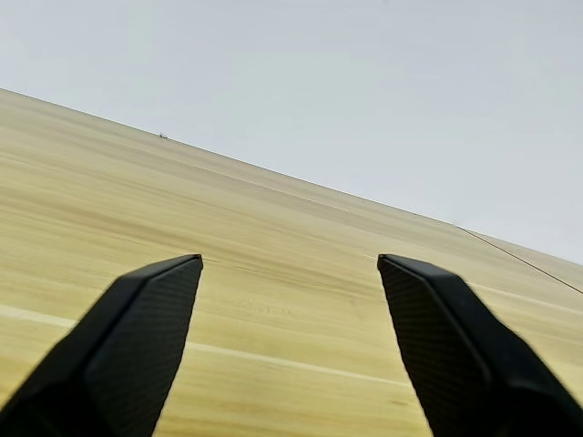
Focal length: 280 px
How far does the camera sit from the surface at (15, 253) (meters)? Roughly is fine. Approximately 0.17 meters.
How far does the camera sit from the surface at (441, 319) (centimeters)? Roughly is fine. About 6 centimeters from the camera.
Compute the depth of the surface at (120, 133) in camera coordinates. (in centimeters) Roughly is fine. Looks like 52 centimeters.
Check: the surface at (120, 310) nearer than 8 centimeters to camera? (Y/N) Y
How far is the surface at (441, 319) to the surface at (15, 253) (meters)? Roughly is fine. Roughly 0.24 meters.
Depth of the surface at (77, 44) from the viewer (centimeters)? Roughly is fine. The camera is 51 centimeters from the surface at (77, 44).
